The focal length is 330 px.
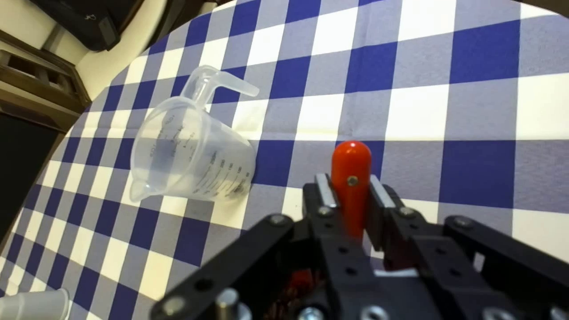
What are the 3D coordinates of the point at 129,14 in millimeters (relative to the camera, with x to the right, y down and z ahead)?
(-481, -450, 1013)

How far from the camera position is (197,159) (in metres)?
0.241

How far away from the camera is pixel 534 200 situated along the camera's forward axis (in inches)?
7.62

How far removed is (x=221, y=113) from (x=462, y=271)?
0.311 meters

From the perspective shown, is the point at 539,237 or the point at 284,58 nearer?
the point at 539,237

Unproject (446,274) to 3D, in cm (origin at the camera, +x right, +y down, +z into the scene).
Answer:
(4.4, 3.1, 8.8)

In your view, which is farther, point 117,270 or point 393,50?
point 117,270

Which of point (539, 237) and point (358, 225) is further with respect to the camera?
point (539, 237)

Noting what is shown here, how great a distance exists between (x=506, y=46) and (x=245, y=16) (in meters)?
0.276

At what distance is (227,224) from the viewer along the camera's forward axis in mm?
316

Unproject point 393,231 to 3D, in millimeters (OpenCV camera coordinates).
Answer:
(43, 28, 127)

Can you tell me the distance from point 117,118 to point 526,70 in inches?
19.37

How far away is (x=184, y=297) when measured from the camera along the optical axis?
83mm

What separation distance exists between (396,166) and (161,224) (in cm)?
26.3

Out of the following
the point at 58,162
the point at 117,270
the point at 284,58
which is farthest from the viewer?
the point at 58,162

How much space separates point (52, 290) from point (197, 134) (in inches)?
13.79

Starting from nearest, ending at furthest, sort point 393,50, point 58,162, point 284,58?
point 393,50 < point 284,58 < point 58,162

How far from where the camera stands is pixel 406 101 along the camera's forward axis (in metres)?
0.253

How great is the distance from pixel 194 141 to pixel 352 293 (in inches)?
7.82

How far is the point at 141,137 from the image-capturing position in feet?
0.951

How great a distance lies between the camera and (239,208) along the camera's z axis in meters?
0.313

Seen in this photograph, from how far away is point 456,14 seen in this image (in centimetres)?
25.0

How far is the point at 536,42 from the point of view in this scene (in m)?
0.216
